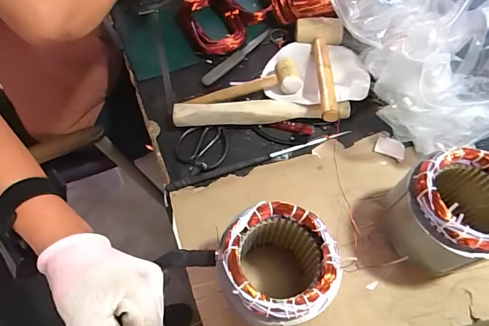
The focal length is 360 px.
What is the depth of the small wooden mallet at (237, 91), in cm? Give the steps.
Opposite edges: (182, 102), (288, 58)
True size ≈ 23.1 cm
Size in the image = sqrt((288 - 182)^2 + (102 - 58)^2) = 115 px
Distance = focal length * true size / size in the image = 360 * 23.1 / 115 = 72.3 cm
